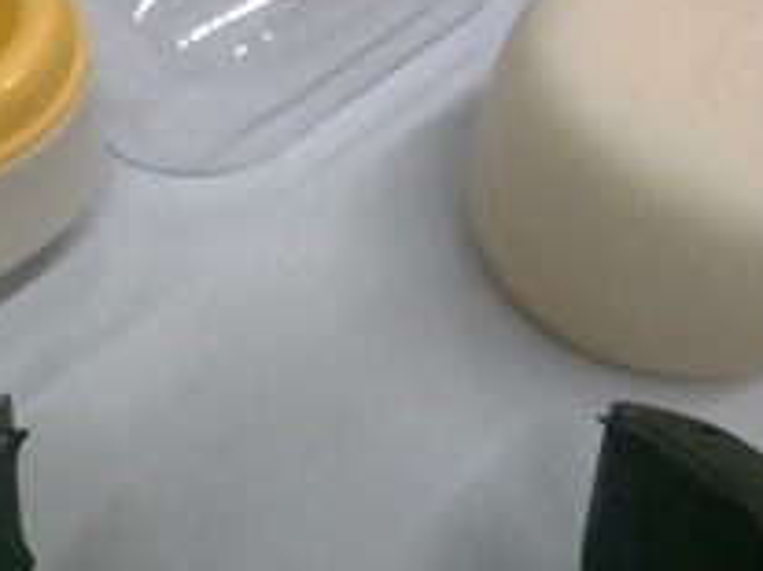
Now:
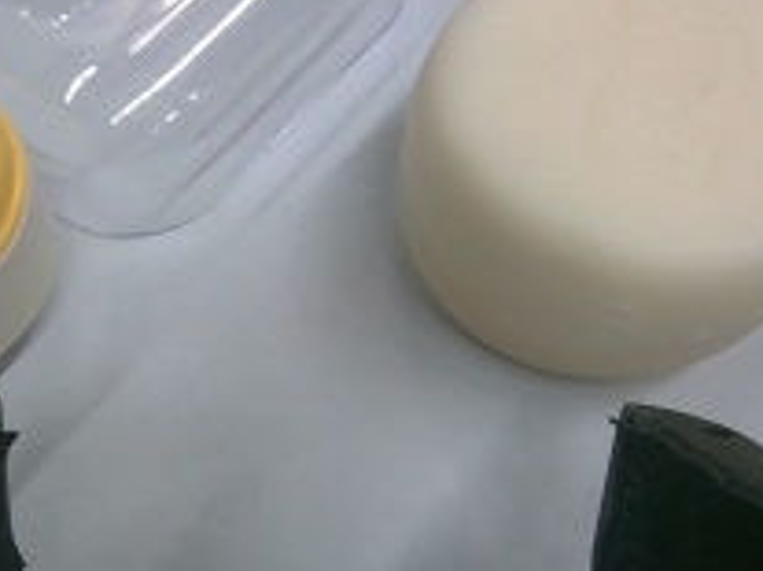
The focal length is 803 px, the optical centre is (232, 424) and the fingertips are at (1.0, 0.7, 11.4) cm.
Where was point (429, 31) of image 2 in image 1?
[508, 23]
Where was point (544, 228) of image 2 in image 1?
[640, 170]
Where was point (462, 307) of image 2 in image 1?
[528, 273]
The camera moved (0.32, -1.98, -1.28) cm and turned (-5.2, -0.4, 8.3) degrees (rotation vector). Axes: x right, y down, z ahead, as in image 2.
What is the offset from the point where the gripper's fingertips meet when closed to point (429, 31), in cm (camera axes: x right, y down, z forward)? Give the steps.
Same point in image 1: (508, 23)
Lens distortion: small
Without the rotation = (508, 23) rotated by (5.2, 0.4, -8.3) degrees = (460, -113)
Disparity in y = -113 - 31 = -144 px
Pixels from centre = -113 - 424 = -537 px
Depth = (focal length * move down - pixels from centre * move ahead) / disparity = (803 * (-1.98) - (-537) * (-1.28)) / (-144) = (-1589.94 - 687.36) / (-144) = -2277.3 / (-144) = 15.8 cm
Right of the camera = (x - centre x) * depth / focal length = (429 - 232) * 15.8 / 803 = 3.9 cm
Down from the camera = (y - centre y) * depth / focal length = (31 - 424) * 15.8 / 803 = -7.7 cm
Offset = (right, down, depth) - fingertips = (3.9, -7.7, 15.8) - (1.0, 0.7, 11.4) = (2.9, -8.4, 4.4) cm
Between the fingers? no
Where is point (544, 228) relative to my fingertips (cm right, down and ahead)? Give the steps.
Same point in image 1: (640, 170)
Lens distortion: small
Without the rotation = (640, 170) rotated by (5.2, 0.4, -8.3) degrees = (614, 26)
Disparity in y = 26 - 228 = -202 px
Pixels from centre = 26 - 424 = -398 px
Depth = (focal length * move down - pixels from centre * move ahead) / disparity = (803 * (-1.98) - (-398) * (-1.28)) / (-202) = (-1589.94 - 509.44) / (-202) = -2099.38 / (-202) = 10.4 cm
Right of the camera = (x - centre x) * depth / focal length = (544 - 232) * 10.4 / 803 = 4.0 cm
Down from the camera = (y - centre y) * depth / focal length = (228 - 424) * 10.4 / 803 = -2.5 cm
Offset = (right, down, depth) - fingertips = (4.0, -2.5, 10.4) - (1.0, 0.7, 11.4) = (3.0, -3.2, -1.0) cm
Between the fingers? no
